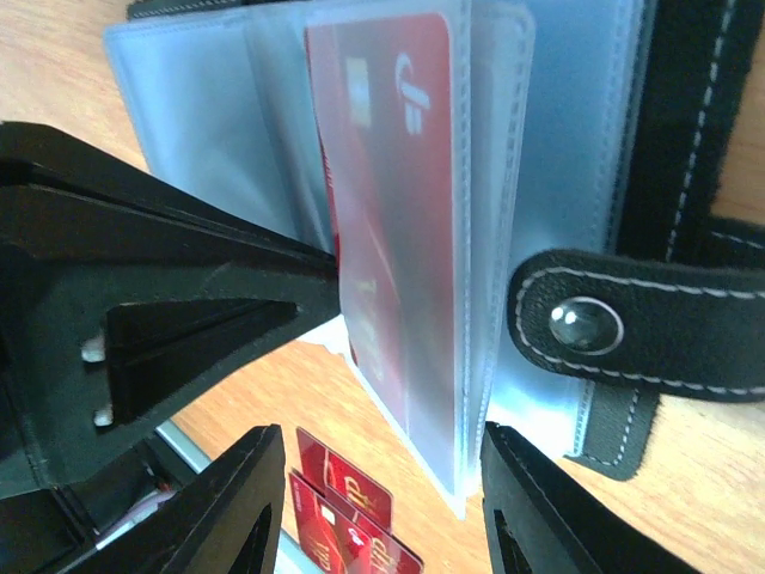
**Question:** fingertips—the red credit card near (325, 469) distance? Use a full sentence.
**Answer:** The Euclidean distance from the gripper fingertips to the red credit card near (325, 469) is 0.127 meters.

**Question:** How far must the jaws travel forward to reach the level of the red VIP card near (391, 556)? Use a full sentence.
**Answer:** The along-axis distance from the fingertips to the red VIP card near (391, 556) works out to 0.062 meters.

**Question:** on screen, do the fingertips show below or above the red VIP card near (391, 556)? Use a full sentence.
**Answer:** In the 2D image, the fingertips are above the red VIP card near (391, 556).

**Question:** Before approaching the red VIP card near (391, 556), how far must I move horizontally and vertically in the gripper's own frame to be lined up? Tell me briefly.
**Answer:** It's 0.004 meters right and 0.127 meters down.

